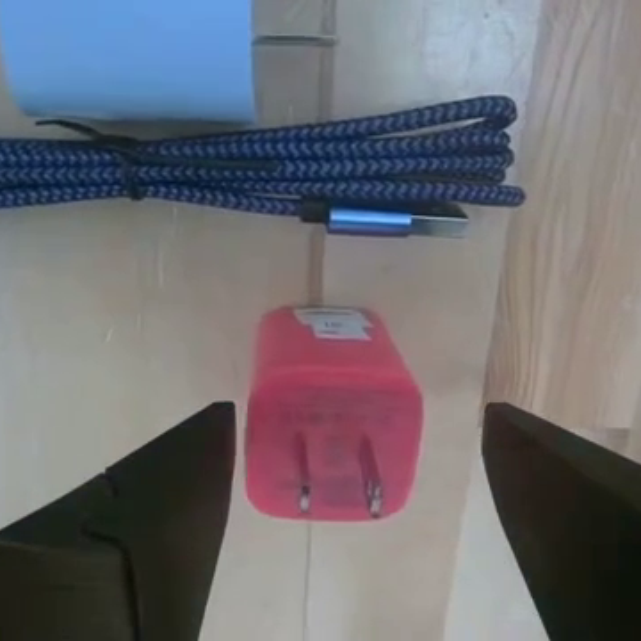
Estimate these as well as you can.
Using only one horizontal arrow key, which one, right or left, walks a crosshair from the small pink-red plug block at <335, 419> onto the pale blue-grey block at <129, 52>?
left
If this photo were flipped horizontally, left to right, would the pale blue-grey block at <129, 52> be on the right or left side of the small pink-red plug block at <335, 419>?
right
